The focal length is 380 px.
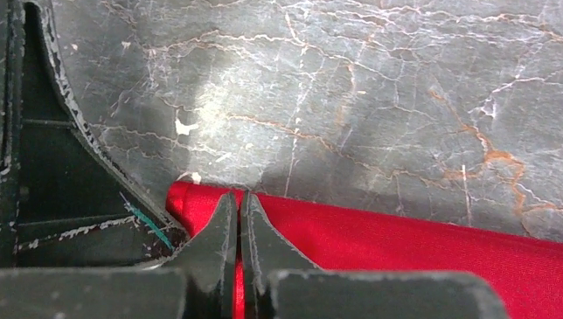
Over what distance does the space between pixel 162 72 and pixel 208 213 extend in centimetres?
6.8

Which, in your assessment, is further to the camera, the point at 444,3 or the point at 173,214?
the point at 173,214

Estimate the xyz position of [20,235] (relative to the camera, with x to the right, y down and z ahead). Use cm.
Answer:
(-8.2, 2.4, 11.1)

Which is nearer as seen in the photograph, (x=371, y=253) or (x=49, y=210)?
(x=49, y=210)

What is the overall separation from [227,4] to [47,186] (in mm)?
102

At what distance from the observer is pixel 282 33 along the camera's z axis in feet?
0.53

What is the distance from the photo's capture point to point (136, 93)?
0.559 ft

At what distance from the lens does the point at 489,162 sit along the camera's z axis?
0.538ft

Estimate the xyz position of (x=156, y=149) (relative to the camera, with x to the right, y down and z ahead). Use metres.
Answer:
(-0.059, -0.005, 0.175)

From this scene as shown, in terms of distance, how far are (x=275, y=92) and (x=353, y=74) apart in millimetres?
33

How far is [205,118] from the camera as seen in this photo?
0.558ft

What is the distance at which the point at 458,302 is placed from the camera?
34mm

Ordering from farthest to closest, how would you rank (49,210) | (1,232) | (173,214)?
(173,214), (49,210), (1,232)

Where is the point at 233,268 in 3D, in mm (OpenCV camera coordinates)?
(-10, 24, 81)

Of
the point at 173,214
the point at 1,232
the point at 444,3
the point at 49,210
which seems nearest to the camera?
the point at 1,232

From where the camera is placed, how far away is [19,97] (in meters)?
0.10

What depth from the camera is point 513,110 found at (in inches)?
6.26

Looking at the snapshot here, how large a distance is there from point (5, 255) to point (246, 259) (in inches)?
3.01

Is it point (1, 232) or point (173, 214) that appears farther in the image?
point (173, 214)

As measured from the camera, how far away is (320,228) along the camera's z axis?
168mm

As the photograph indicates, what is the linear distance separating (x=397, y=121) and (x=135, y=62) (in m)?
0.12

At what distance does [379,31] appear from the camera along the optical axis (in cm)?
15.7

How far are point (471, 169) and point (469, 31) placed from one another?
5.5cm
